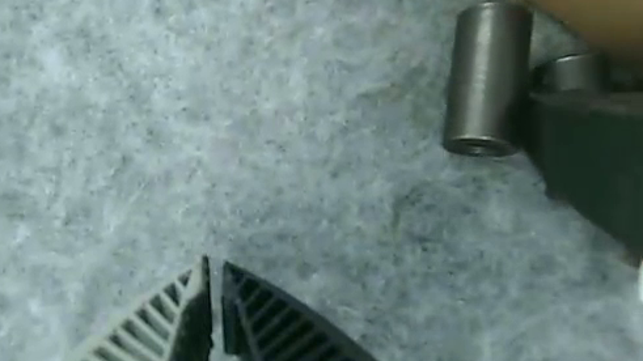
<question>Edge to edge, how wide is the sleeve at x=485, y=79?
1) 3.5 cm
2) 1.8 cm</question>
<answer>2) 1.8 cm</answer>
<question>Before I go further, how long is the sleeve at x=485, y=79?
1) 3.6 cm
2) 5.4 cm</question>
<answer>1) 3.6 cm</answer>
<question>How far does the camera sit from the sleeve at x=485, y=79?
1) 75.4 cm
2) 24.7 cm
3) 14.1 cm
4) 43.1 cm</question>
<answer>3) 14.1 cm</answer>
